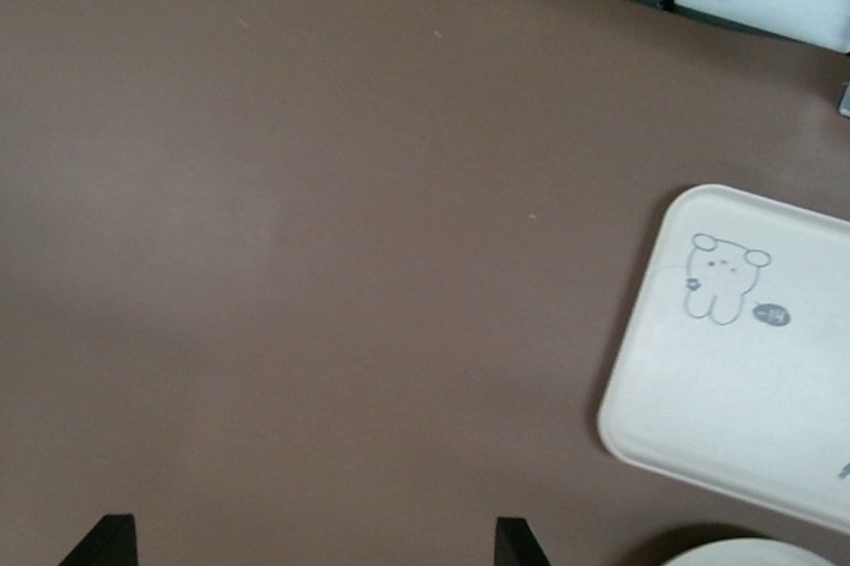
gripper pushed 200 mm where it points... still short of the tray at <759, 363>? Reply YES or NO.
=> YES
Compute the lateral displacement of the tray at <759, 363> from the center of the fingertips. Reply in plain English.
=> From here, 320 mm right.
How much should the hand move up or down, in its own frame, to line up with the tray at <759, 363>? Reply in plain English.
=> 5 mm up in the wrist view.
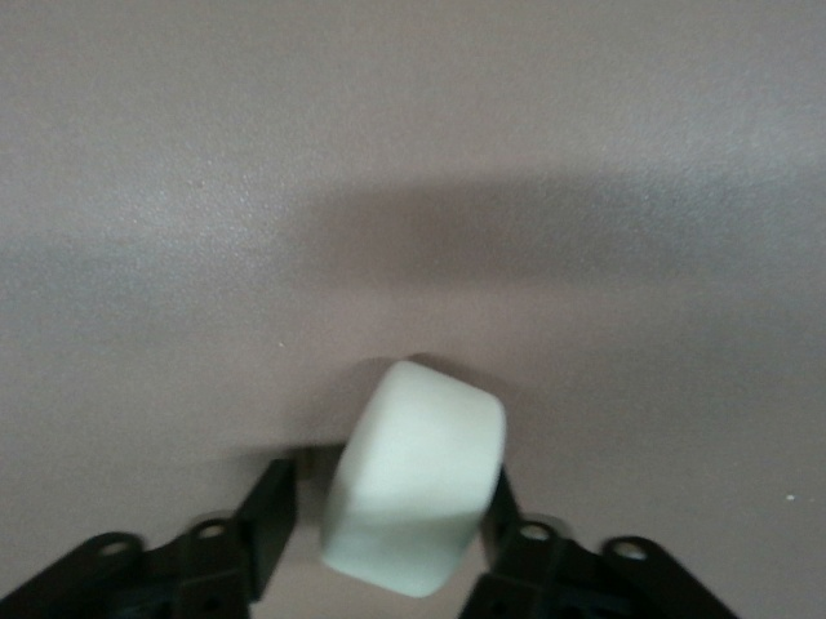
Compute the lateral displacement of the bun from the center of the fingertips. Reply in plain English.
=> From here, 10 mm right.
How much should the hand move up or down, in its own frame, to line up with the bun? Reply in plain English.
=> 26 mm up in the wrist view.
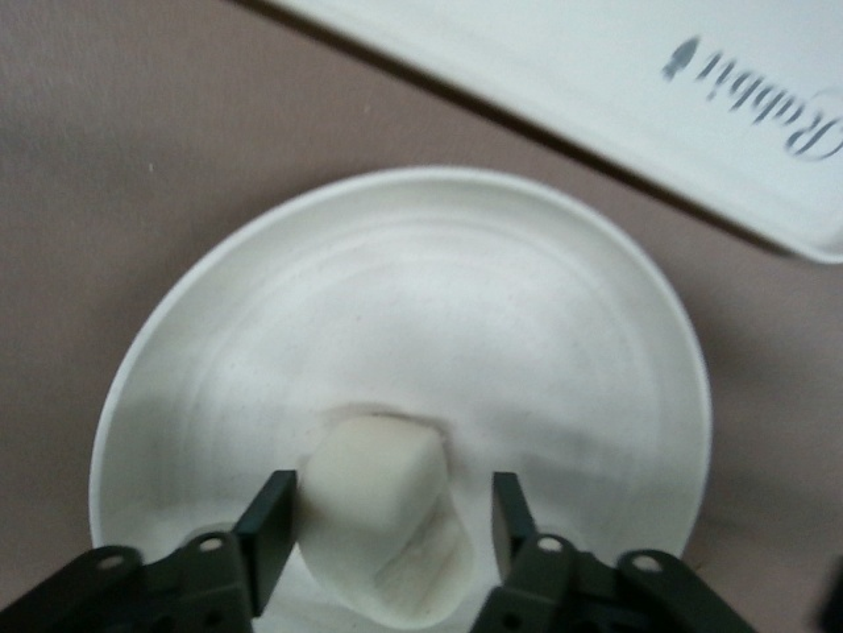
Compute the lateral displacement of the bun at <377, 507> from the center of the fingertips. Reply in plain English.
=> From here, 3 mm left.
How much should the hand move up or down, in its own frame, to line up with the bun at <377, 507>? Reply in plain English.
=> 14 mm up in the wrist view.
